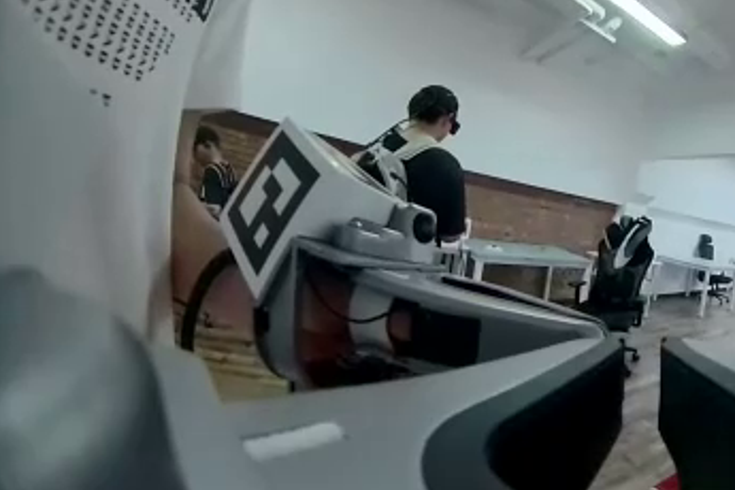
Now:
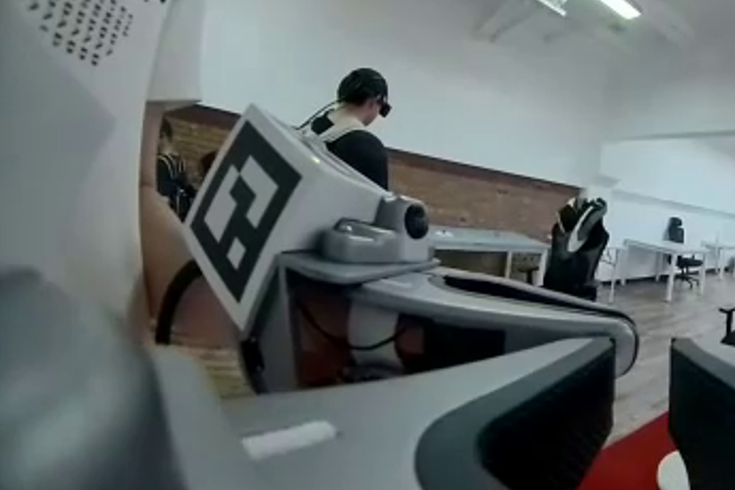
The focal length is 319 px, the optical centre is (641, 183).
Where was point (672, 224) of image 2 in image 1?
[702, 241]
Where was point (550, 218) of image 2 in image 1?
[592, 234]
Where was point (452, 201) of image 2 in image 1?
[497, 216]
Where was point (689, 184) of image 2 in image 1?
[719, 201]
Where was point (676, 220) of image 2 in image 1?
[706, 237]
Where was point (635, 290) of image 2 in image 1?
[668, 306]
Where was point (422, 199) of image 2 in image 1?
[469, 213]
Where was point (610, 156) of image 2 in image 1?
[647, 174]
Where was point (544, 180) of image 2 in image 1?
[584, 196]
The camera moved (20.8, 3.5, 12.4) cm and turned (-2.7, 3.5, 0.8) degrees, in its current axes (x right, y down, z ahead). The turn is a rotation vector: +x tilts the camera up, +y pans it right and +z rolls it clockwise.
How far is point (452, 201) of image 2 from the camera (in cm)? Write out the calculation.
Match in image 1: (497, 216)
Lens distortion: too large to triangulate
Depth ≈ 278.3 cm
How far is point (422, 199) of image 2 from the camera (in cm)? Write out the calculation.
Match in image 1: (469, 213)
Lens distortion: too large to triangulate
Depth ≈ 257.2 cm
